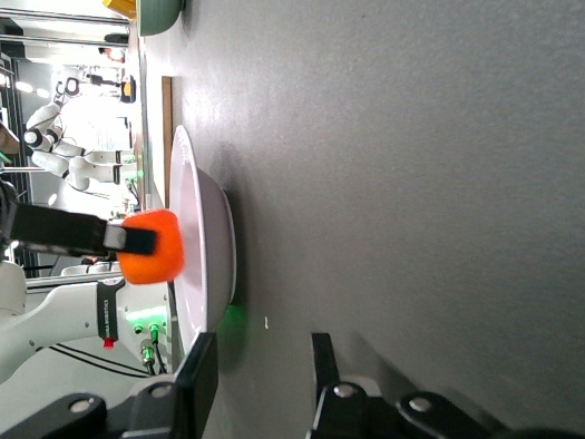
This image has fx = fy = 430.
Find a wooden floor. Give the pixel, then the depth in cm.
Not in this picture

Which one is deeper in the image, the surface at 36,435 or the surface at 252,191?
surface at 252,191

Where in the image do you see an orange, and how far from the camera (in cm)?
167,257, 38.6 centimetres

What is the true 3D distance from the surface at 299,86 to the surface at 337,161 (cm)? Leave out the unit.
5.5

